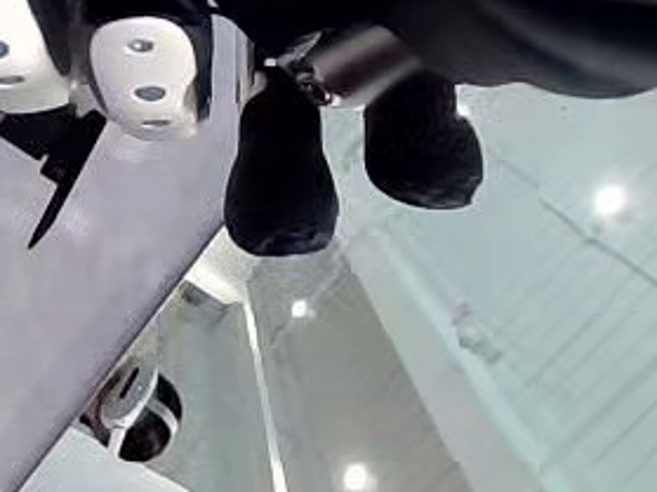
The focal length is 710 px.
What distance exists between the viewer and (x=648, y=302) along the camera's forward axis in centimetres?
89.5

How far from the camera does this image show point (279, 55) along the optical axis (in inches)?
3.47

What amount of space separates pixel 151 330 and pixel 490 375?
40.2 centimetres

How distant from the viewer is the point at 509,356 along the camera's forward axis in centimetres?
87.6

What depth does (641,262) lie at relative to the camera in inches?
34.66

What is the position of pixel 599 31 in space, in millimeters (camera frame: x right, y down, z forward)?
(26, -20, 68)

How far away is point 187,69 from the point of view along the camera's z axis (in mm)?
94

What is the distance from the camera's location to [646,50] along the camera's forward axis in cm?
6.9

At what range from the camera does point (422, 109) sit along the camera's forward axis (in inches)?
3.90

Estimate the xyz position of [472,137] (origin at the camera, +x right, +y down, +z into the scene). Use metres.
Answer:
(0.021, -0.016, 0.105)

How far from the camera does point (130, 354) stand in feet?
2.386

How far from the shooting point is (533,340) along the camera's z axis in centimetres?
87.8

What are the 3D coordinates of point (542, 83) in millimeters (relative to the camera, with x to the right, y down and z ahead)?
(24, -19, 81)
